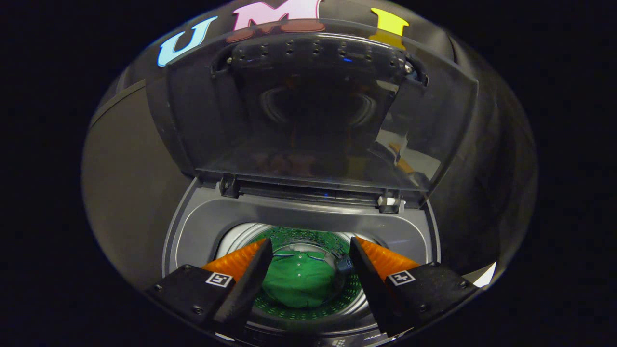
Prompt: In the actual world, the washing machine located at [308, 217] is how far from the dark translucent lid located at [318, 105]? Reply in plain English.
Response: Around 17.7 cm, point to point.

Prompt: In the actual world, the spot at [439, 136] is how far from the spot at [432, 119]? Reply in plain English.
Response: Around 3.3 cm, point to point.

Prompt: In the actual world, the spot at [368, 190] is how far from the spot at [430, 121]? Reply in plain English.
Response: Around 15.1 cm, point to point.

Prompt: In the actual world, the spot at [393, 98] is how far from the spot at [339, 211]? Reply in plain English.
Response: Around 18.6 cm, point to point.

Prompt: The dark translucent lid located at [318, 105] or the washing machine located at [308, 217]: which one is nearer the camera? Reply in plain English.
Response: Pretty sure it's the dark translucent lid.

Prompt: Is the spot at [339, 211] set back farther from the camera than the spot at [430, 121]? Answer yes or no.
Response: Yes.

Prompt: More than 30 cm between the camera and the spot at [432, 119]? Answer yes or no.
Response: No.

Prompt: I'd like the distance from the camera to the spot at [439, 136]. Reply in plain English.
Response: Approximately 14.9 cm.

